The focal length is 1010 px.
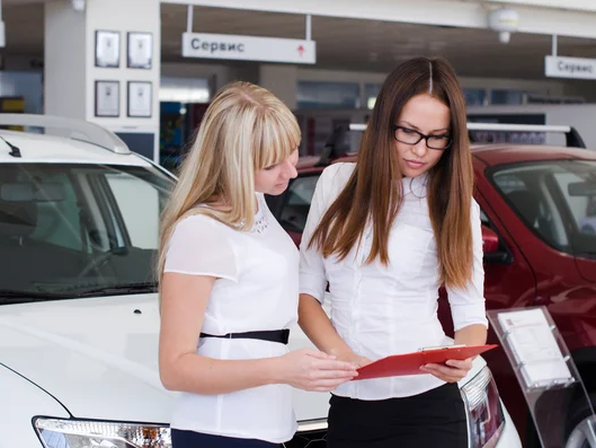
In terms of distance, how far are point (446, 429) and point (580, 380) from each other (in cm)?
195

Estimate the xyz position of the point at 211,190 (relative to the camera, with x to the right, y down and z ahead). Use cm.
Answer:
(-18, -7, 205)

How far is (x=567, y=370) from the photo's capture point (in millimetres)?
4065

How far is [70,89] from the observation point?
10.0 metres

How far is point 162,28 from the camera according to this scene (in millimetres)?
13657

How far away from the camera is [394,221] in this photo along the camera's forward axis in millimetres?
2353

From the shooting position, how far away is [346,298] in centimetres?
233

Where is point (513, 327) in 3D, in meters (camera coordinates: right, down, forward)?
(0.84, 0.41, 3.98)

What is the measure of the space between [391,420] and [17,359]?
103 centimetres

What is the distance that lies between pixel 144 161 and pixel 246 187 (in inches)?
86.7

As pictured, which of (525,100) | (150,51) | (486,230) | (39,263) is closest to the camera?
(39,263)

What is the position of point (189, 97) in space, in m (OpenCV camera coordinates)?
(-2.17, -2.53, 20.26)

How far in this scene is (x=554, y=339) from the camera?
404 cm

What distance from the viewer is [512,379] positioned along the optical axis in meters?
4.30

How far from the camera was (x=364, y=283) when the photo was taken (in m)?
2.30

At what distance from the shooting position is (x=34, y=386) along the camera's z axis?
98.1 inches

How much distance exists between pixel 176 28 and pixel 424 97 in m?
11.8

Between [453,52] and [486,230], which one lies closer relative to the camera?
[486,230]

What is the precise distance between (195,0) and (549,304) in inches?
265

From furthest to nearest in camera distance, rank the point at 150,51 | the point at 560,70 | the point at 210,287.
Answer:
the point at 560,70
the point at 150,51
the point at 210,287

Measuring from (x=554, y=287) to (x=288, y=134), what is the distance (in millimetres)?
2608

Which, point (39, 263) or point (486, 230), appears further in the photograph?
point (486, 230)
